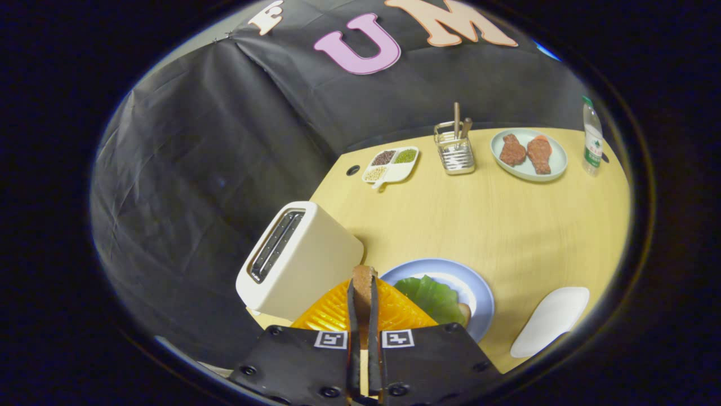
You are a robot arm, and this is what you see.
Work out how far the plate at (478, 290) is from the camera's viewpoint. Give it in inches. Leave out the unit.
8.1

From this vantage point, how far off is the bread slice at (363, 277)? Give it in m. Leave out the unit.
0.137

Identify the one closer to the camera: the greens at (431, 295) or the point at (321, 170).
greens at (431, 295)

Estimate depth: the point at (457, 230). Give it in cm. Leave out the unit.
30.8

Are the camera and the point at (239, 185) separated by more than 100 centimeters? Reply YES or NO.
NO

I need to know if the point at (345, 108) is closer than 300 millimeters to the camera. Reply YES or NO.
NO

